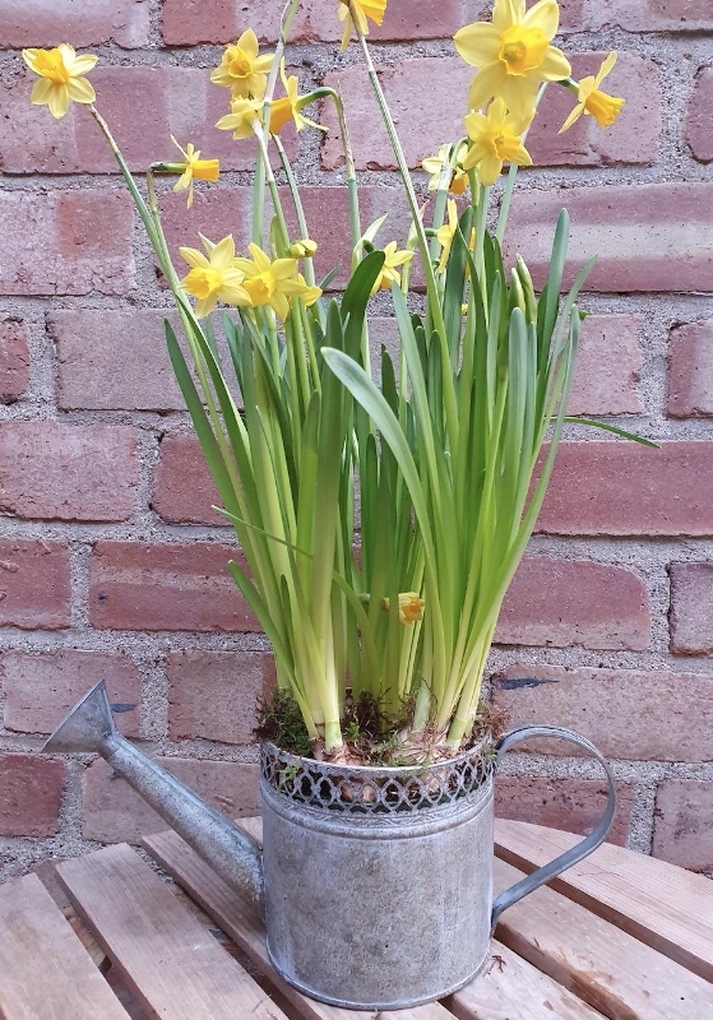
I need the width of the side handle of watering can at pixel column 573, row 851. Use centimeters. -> 7.3 centimeters.
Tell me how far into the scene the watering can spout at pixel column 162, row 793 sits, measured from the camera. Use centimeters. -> 66.5 centimeters.
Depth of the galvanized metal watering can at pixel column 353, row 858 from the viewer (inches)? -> 23.0 inches.
